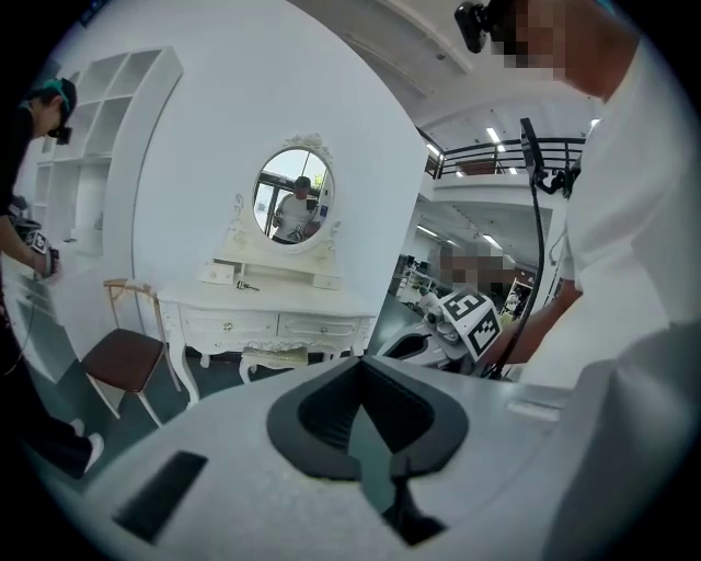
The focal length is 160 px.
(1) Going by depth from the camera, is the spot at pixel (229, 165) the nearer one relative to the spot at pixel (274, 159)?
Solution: yes
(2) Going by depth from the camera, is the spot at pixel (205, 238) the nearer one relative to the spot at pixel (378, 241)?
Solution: yes
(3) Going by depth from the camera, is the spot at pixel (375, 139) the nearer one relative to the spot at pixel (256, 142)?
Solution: no
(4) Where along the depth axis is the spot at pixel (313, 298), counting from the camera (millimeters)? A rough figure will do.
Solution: 940 millimetres or so.
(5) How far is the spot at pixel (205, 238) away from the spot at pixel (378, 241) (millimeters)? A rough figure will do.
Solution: Just about 1319 millimetres.
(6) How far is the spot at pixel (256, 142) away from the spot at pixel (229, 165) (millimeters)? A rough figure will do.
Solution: approx 217 millimetres
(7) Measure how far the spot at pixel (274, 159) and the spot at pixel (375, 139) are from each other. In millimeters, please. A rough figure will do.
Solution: roughly 807 millimetres
